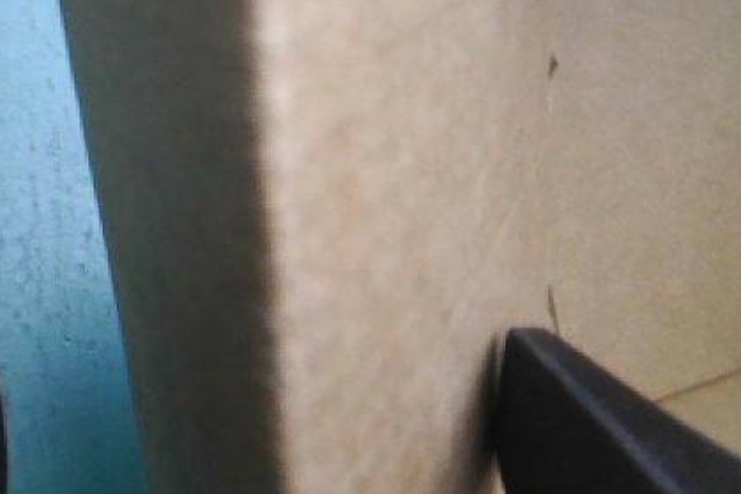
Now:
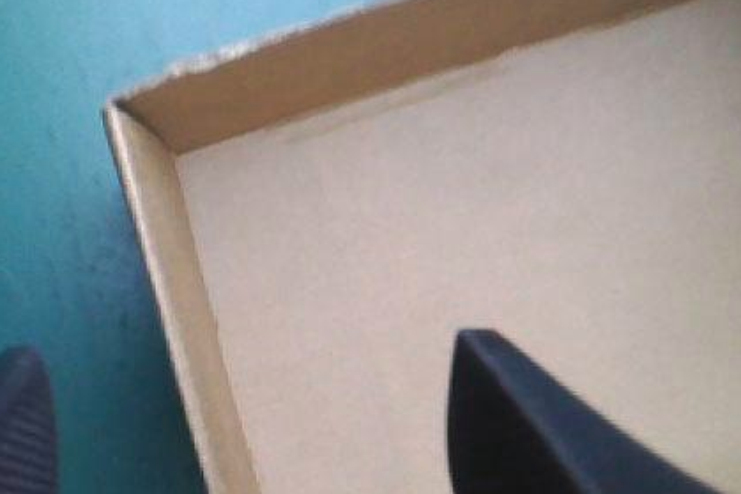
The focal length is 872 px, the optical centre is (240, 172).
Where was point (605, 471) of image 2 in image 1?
on the gripper
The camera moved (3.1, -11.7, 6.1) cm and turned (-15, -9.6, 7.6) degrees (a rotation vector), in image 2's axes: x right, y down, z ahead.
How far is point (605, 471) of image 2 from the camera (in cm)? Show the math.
Same point in image 1: it moves with the camera, so can't triangulate
Estimated depth ≈ 8.1 cm
